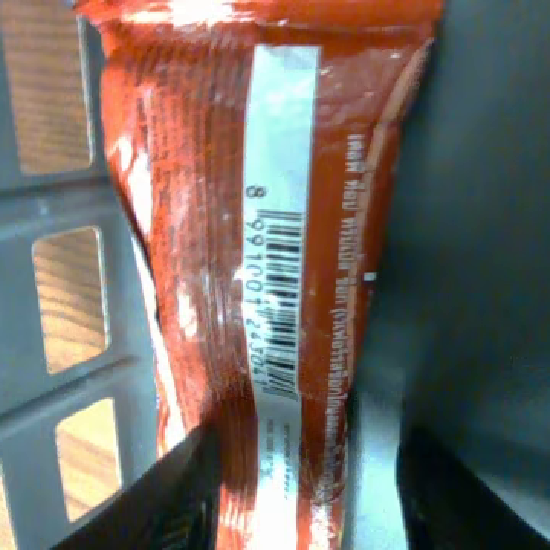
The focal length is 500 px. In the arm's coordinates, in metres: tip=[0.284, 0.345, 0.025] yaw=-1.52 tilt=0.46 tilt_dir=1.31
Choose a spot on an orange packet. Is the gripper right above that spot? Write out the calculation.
Orange packet: at (258, 89)
Going straight down, the gripper lands at: (308, 451)
Error right in the image ≈ -0.004 m
Error up in the image ≈ 0.065 m
Image right, in the arm's axes = (cos(yaw), sin(yaw)) = (cos(-1.52), sin(-1.52)) = (0.051, -0.999)
Image up, in the arm's axes = (-sin(yaw), cos(yaw)) = (0.999, 0.051)
Move = error right × image right + error up × image up = -0.004 × (0.051, -0.999) + 0.065 × (0.999, 0.051) = (0.065, 0.007) m
Target = tip + move = (0.284, 0.345) + (0.065, 0.007) = (0.349, 0.352) m
Distance to move = √(0.065² + 0.007²) = 0.065 m
Lined up (within 0.02 m)? 0.065 ≥ 0.02, so no
